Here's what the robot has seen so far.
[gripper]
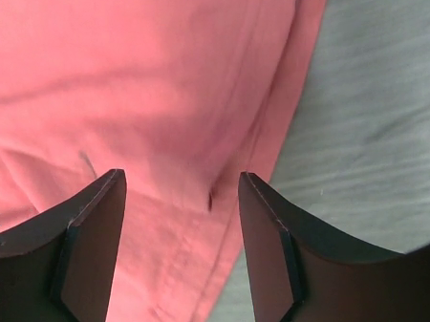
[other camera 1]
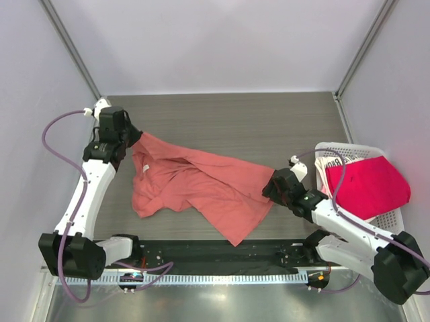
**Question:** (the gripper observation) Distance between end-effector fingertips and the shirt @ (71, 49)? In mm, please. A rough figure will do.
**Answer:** about 104 mm

